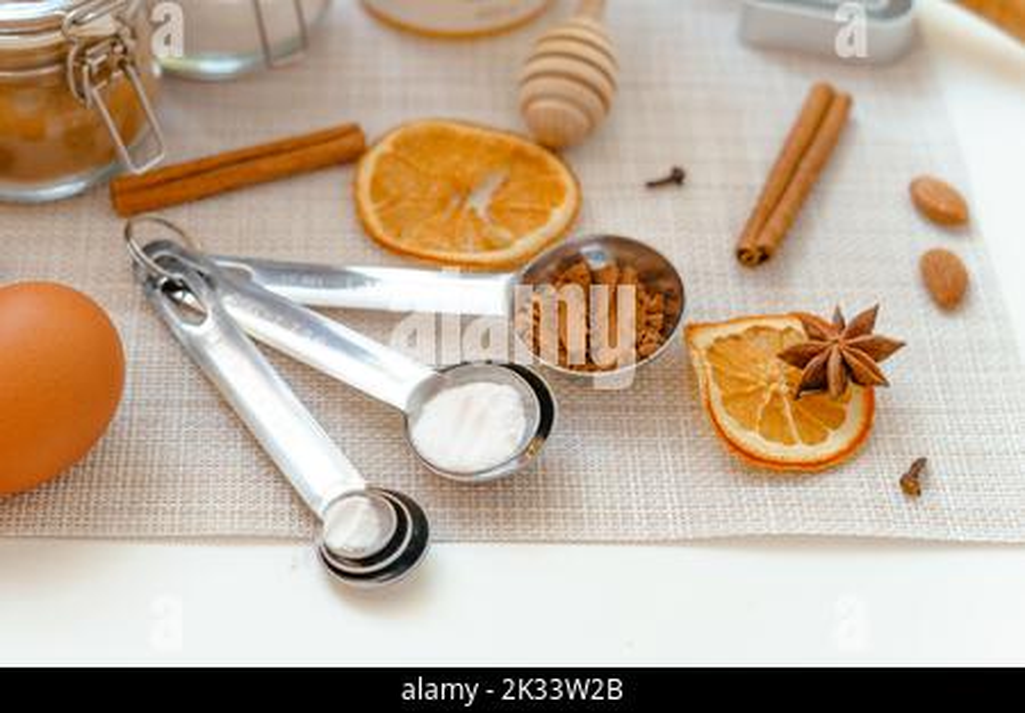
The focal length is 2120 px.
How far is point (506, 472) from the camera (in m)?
0.48
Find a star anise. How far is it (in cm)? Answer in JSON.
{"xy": [841, 354], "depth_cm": 49.8}
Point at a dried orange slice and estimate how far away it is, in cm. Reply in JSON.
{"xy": [465, 194], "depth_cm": 55.1}
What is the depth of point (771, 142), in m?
0.57
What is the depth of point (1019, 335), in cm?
52.3
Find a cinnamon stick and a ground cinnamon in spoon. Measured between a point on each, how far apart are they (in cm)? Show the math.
Cinnamon stick: at (235, 169), depth ≈ 55.1 cm
Ground cinnamon in spoon: at (595, 317), depth ≈ 51.0 cm
Offset across the image ≈ 10.0 cm
Depth offset = 55.1 − 51.0 = 4.1 cm
Straight-line distance = √(offset across the image² + depth offset²) = √(10.0² + 4.1²) = 10.8 cm
